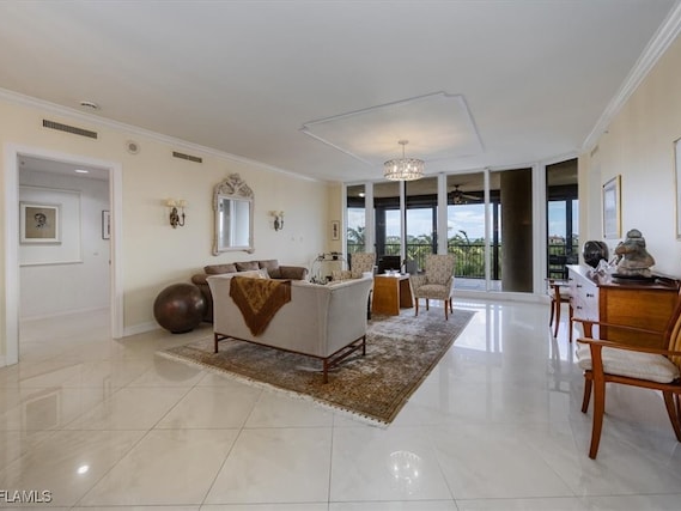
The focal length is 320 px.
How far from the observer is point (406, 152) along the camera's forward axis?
5.51 m

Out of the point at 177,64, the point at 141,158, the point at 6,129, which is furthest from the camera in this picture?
the point at 141,158

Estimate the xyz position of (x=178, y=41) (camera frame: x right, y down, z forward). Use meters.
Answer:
(-1.24, -1.66, 2.49)

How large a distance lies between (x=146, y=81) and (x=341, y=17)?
2114 mm

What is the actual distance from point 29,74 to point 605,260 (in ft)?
19.8

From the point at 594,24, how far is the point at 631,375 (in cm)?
240

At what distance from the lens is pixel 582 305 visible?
300 centimetres

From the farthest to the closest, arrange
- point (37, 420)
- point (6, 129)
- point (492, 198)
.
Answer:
1. point (492, 198)
2. point (6, 129)
3. point (37, 420)

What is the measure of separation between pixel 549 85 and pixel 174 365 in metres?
4.79

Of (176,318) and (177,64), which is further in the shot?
(176,318)

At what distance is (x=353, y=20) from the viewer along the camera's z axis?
87.3 inches

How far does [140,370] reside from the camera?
323 centimetres

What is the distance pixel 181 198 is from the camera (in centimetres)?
510

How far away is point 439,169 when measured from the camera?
6.83 metres

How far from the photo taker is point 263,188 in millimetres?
6663

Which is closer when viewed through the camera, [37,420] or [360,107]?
[37,420]

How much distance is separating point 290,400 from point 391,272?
361 cm

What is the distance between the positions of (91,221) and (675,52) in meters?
8.35

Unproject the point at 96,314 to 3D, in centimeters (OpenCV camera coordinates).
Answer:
(-441, 106, 589)

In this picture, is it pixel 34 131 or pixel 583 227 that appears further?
pixel 583 227

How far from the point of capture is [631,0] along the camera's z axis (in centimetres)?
197

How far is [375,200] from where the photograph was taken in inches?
325

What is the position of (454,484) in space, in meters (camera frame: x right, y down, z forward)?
(0.61, 1.21, 1.65)
